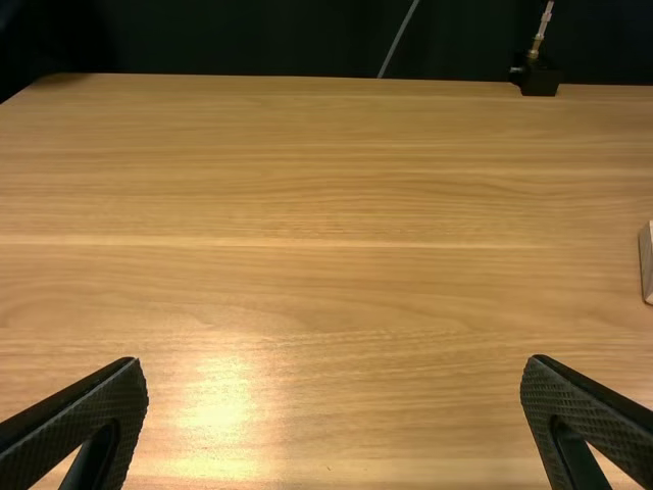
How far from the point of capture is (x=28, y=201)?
345 mm

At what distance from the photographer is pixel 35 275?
281 millimetres

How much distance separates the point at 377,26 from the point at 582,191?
353 mm

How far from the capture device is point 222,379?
0.743 feet

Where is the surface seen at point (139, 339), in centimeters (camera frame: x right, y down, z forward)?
(-11.7, 5.9, 24.4)

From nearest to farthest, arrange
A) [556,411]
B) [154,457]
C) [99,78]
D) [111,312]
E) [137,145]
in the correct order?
1. [556,411]
2. [154,457]
3. [111,312]
4. [137,145]
5. [99,78]

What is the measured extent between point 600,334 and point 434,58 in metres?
0.469

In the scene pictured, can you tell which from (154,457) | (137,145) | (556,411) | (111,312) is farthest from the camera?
(137,145)

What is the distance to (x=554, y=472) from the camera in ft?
0.232

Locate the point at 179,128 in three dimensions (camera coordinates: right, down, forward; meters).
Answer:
(-0.170, -0.130, 0.449)

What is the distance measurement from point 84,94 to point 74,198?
245 millimetres

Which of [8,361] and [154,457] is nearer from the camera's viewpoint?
[154,457]

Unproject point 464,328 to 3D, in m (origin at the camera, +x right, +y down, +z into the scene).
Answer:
(0.087, 0.055, 0.256)

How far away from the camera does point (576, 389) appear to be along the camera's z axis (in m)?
0.068

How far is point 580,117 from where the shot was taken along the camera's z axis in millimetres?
493

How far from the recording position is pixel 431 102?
0.515 m

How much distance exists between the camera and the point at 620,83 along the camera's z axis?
0.607 meters

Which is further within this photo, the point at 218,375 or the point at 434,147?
the point at 434,147

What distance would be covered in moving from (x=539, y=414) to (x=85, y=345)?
0.827ft

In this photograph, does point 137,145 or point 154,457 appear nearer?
point 154,457

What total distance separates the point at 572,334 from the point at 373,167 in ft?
0.735

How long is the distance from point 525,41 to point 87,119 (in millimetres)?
595

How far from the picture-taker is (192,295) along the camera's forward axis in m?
0.271
